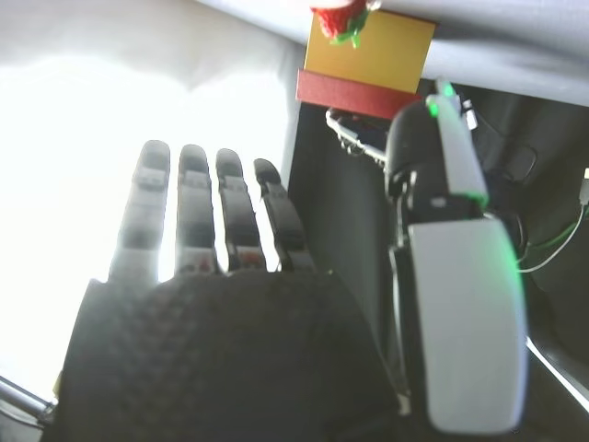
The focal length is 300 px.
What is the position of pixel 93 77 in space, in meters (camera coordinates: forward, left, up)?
(0.373, 0.269, 0.212)

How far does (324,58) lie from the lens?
29.5 centimetres

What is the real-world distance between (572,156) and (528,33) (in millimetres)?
529

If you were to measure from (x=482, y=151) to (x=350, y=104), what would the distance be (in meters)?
0.578

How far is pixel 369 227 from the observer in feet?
2.834

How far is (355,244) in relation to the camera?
34.42 inches

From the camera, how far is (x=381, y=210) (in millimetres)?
855

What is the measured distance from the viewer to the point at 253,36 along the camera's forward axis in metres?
0.523

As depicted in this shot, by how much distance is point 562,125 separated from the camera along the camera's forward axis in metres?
0.617

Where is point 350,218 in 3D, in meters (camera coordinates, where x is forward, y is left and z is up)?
(0.873, -0.161, 0.055)

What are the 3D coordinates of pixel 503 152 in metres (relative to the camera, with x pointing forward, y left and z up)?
(0.697, -0.510, 0.208)

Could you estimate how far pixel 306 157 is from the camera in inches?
34.96

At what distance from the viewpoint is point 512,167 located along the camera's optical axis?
692 millimetres

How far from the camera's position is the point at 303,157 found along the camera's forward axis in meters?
0.890

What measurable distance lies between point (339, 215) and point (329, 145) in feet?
0.689
